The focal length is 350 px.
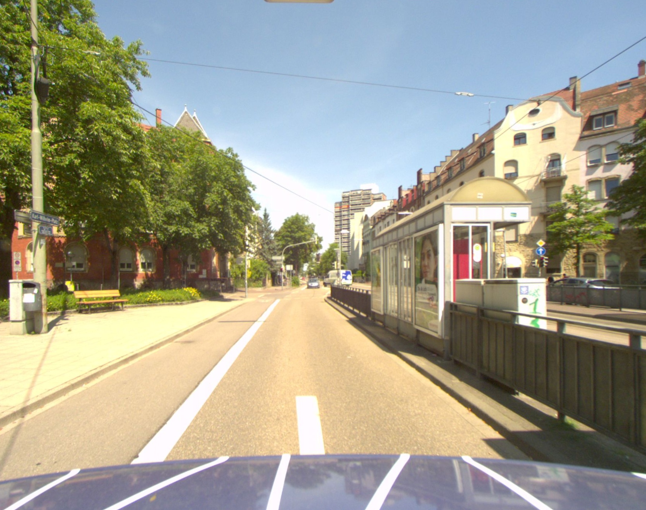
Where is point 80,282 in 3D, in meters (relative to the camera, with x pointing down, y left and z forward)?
(2.45, 22.18, 29.68)

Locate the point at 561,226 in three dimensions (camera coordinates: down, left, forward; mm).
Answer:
(-2494, -21611, 35158)

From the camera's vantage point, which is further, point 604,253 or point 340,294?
point 604,253

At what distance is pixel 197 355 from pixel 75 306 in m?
7.74

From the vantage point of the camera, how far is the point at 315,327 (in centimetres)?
1137

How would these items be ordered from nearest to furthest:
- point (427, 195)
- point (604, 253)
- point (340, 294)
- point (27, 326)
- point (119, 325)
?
point (27, 326) → point (119, 325) → point (340, 294) → point (604, 253) → point (427, 195)

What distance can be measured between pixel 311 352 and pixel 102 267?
3168 cm

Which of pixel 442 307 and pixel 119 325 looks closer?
pixel 442 307

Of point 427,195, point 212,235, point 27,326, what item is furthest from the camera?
point 427,195

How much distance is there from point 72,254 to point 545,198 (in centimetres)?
4566

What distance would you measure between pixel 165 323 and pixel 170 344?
3.70 metres

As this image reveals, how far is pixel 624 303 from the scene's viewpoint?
14.1 metres

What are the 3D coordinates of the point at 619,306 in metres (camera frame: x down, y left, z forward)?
(1.99, -10.92, 14.25)

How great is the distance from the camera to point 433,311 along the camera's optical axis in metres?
6.09

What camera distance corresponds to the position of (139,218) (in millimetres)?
15232

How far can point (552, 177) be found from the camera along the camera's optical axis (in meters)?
38.7

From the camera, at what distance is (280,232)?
233 ft

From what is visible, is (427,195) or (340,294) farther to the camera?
(427,195)

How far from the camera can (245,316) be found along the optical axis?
49.2 ft

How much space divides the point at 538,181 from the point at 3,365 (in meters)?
45.4

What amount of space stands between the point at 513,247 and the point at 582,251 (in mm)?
5690

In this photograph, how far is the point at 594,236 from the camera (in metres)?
33.8

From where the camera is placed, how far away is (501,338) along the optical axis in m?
4.30
